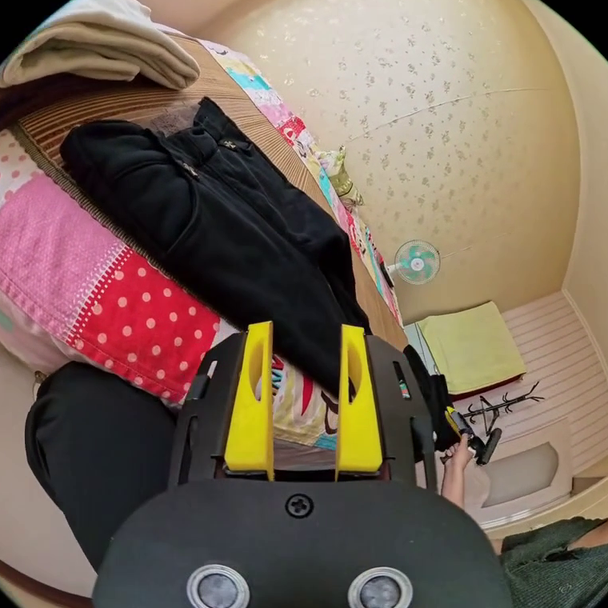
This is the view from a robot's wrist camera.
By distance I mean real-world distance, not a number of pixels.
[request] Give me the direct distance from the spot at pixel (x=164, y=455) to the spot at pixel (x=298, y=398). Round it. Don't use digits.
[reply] Twenty centimetres.
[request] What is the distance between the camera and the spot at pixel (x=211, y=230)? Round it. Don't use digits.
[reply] Twenty-three centimetres.
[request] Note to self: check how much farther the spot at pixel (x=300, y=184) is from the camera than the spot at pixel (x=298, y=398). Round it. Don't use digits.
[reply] Forty-four centimetres.
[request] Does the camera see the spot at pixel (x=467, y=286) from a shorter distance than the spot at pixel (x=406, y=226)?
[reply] No.
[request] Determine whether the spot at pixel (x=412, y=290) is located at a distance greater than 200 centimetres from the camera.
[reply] Yes.
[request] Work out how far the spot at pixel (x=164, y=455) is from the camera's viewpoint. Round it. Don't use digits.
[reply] Seventeen centimetres.
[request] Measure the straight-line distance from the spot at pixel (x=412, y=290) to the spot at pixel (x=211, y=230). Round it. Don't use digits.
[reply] Two hundred sixty-two centimetres.
